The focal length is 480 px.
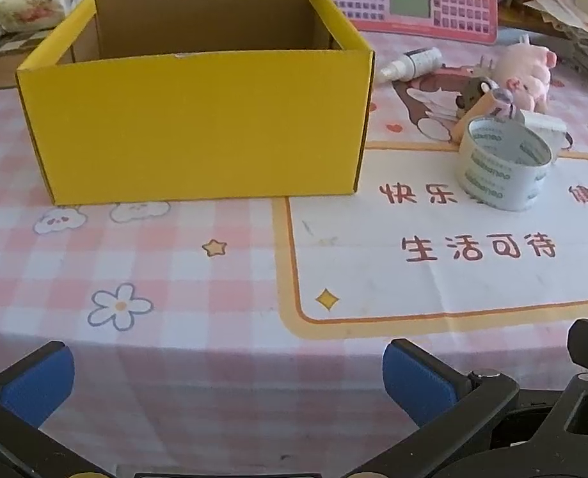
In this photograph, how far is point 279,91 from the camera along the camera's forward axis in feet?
0.987

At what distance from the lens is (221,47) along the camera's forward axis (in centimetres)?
47.9

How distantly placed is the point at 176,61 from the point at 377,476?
272 mm

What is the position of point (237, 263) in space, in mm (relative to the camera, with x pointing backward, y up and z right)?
(-316, -16, -37)

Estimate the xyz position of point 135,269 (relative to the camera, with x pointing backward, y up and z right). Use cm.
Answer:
(-30.6, -2.0, -10.5)

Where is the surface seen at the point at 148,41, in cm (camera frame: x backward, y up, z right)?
(-46.6, 21.3, -15.2)

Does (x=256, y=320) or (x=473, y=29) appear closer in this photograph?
(x=256, y=320)

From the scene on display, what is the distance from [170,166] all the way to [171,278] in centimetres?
8.5

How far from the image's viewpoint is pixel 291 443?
1.026 feet

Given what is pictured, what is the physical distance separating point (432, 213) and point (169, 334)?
0.221 m

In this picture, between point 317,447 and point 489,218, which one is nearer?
point 317,447

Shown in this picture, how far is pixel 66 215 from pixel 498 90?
38.6 centimetres

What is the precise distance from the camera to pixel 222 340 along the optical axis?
10.68 inches

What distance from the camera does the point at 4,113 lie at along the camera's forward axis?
46.2 cm

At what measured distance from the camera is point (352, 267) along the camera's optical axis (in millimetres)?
321

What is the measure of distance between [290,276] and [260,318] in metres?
0.041

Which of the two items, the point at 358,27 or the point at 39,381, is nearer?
the point at 39,381

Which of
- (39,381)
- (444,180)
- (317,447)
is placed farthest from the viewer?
(444,180)

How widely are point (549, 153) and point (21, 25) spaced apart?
64.3cm

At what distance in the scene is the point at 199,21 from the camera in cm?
45.7

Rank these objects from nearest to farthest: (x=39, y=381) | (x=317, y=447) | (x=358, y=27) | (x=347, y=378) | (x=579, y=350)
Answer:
(x=39, y=381) < (x=579, y=350) < (x=347, y=378) < (x=317, y=447) < (x=358, y=27)

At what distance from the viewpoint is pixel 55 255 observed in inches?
12.12

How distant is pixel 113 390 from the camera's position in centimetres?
27.8
